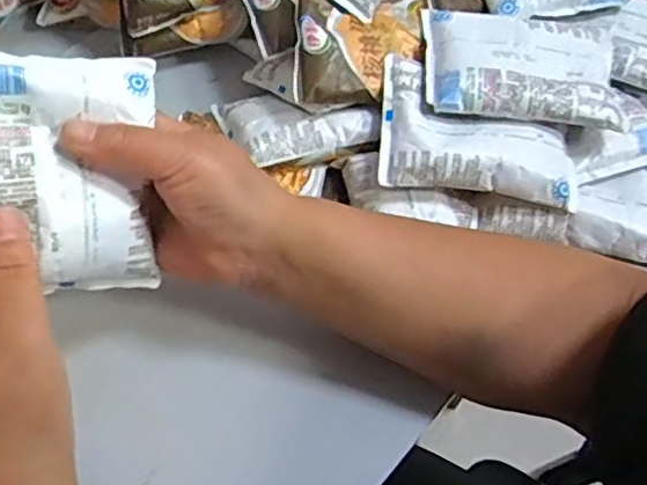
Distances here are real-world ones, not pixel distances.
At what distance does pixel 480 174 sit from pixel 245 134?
6.13 inches

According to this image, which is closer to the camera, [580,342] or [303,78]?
[580,342]

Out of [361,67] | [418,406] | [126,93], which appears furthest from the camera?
[361,67]

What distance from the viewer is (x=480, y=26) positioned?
47.8 cm

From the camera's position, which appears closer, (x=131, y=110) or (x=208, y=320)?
(x=131, y=110)

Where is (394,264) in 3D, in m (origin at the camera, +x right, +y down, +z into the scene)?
(0.037, 0.012, 0.374)

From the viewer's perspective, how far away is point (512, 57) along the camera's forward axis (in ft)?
1.498

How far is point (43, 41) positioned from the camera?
0.559 meters

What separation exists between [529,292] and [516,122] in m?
0.125

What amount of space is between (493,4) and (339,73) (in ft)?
0.456

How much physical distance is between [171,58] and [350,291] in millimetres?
277

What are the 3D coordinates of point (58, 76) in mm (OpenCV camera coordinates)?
(-136, -85, 342)

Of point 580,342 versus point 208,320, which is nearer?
point 580,342

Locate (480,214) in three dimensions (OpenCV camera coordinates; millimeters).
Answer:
(104, -19, 465)

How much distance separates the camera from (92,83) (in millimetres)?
349

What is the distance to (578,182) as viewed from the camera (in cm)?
46.1

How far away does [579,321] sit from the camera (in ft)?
1.222

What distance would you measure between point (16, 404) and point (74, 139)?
0.130 metres

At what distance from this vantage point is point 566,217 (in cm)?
45.1

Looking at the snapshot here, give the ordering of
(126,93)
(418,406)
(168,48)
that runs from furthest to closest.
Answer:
(168,48), (418,406), (126,93)

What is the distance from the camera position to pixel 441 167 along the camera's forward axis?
1.424 ft

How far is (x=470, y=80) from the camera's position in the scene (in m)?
0.445

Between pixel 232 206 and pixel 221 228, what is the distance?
0.043ft
